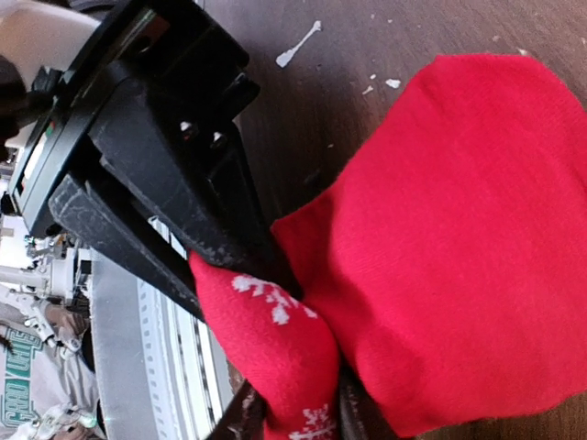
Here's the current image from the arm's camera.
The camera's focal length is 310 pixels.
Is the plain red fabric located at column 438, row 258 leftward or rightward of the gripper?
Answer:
Right.
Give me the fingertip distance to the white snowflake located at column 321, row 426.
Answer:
About 0.029 metres.
